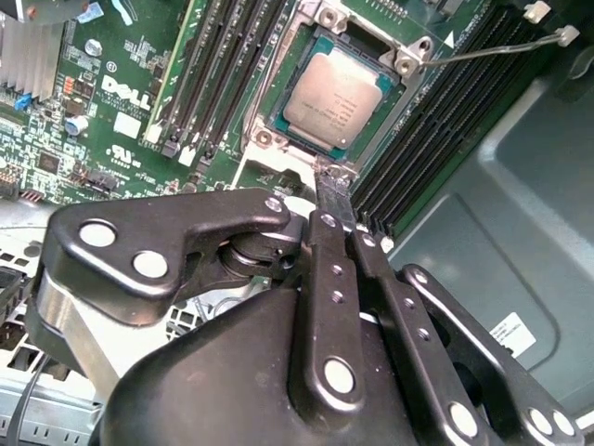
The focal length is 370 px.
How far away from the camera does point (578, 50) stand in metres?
0.180

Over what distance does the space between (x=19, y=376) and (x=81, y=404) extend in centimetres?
3.8

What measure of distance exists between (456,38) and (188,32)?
132mm

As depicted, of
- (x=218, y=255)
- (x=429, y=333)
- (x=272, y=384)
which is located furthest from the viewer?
(x=218, y=255)

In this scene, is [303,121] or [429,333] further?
[303,121]

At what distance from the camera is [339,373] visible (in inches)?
2.50

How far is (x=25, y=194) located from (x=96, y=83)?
0.302 ft

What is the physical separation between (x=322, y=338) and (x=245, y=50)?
162 mm

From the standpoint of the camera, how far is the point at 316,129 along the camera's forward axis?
20.3 cm

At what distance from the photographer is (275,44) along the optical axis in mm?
185

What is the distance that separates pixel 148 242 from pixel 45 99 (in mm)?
180

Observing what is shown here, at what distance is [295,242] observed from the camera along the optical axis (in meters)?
0.113

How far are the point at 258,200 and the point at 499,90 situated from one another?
0.166 metres

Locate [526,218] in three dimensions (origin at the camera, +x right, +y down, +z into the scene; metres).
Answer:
(0.107, -0.001, 0.169)

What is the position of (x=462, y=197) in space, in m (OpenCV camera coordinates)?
(0.098, -0.014, 0.215)

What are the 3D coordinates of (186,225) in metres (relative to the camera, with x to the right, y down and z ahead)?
(-0.025, 0.001, 0.085)

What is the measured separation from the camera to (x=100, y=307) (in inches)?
2.66

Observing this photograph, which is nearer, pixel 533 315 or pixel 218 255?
pixel 218 255

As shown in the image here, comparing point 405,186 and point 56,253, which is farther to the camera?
point 405,186

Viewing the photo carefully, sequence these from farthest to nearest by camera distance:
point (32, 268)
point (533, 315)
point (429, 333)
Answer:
point (32, 268), point (533, 315), point (429, 333)

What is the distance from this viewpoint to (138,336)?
6.8 cm

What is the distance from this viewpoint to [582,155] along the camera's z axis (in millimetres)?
162

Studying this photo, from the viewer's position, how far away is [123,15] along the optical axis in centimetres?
16.3
